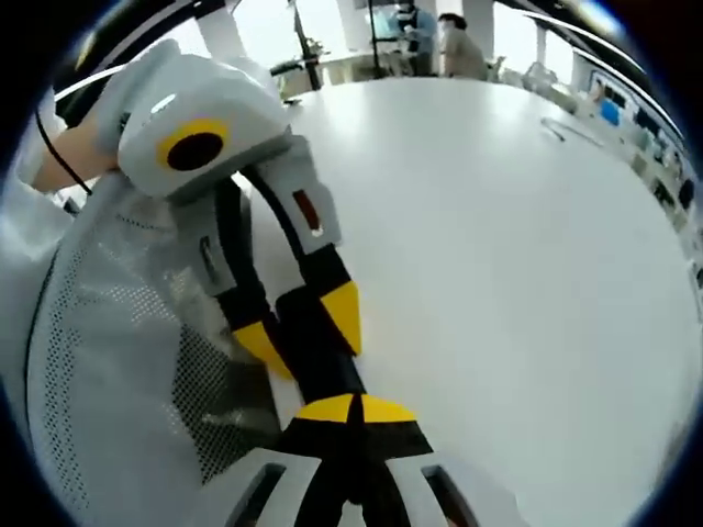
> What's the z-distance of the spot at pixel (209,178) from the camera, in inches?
3.4 in.
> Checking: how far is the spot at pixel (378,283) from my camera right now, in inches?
6.7 in.
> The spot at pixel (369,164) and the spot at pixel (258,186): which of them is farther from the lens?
The spot at pixel (369,164).
